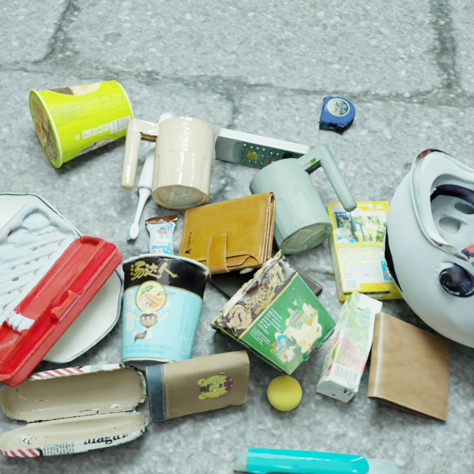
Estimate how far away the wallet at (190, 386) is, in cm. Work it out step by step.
Edge pixels: (147, 394), (249, 375)
Physical span: about 11.7 cm
Span in pixels = sqrt((249 - 147)^2 + (394 - 375)^2) = 104 px
Focal length: about 600 px
Distance from the camera = focal length * physical span / span in pixels = 600 * 11.7 / 104 = 67.5 cm
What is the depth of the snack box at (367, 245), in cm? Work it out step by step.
Edge pixels: (361, 201), (374, 298)
Physical span: about 13.1 cm
Span in pixels = sqrt((374 - 361)^2 + (298 - 201)^2) = 98 px
Distance from the camera = focal length * physical span / span in pixels = 600 * 13.1 / 98 = 80.2 cm
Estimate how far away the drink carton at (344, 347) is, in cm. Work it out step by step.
Edge pixels: (365, 294), (333, 398)
Physical span: about 13.1 cm
Span in pixels = sqrt((365 - 333)^2 + (398 - 294)^2) = 109 px
Distance from the camera = focal length * physical span / span in pixels = 600 * 13.1 / 109 = 72.1 cm
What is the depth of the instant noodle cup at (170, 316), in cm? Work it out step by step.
Edge pixels: (163, 254), (163, 362)
Physical span: about 12.8 cm
Span in pixels = 362 - 254 = 108 px
Distance from the camera = focal length * physical span / span in pixels = 600 * 12.8 / 108 = 71.1 cm
